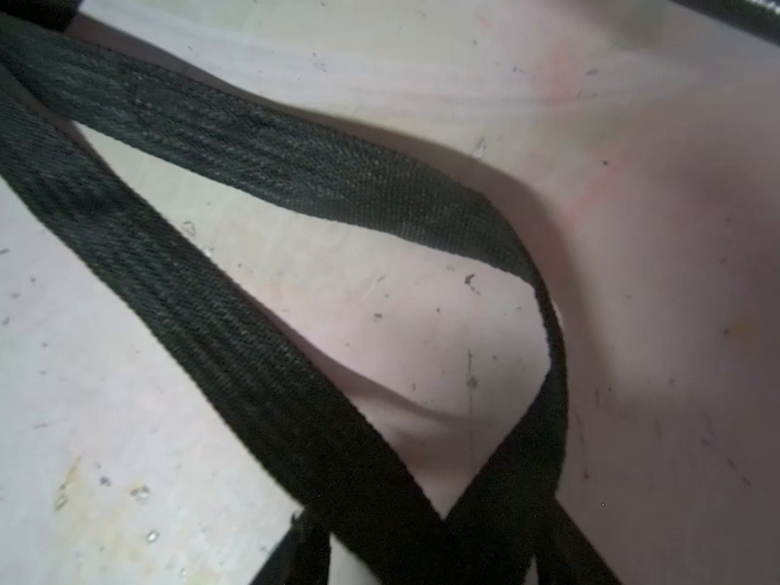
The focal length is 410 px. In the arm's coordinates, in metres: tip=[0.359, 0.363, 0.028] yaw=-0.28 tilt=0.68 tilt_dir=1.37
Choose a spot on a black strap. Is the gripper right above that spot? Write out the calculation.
Black strap: pixel (7, 78)
Where the gripper would land: (424, 507)
Gap right in the picture ~ -0.129 m
Gap up in the picture ~ 0.113 m
Picture right, in the arm's axes = (cos(yaw), sin(yaw)) = (cos(-0.28), sin(-0.28)) = (0.961, -0.276)
Picture up, in the arm's axes = (-sin(yaw), cos(yaw)) = (0.276, 0.961)
Move = gap right * picture right + gap up * picture up = -0.129 * (0.961, -0.276) + 0.113 * (0.276, 0.961) = (-0.093, 0.144) m
Goal = tip + move = (0.359, 0.363) + (-0.093, 0.144) = (0.266, 0.507) m
Length of the move = sqrt((-0.093)**2 + 0.144**2) = 0.171 m
Lined up (within 0.02 m)? 0.171 >= 0.02, so no
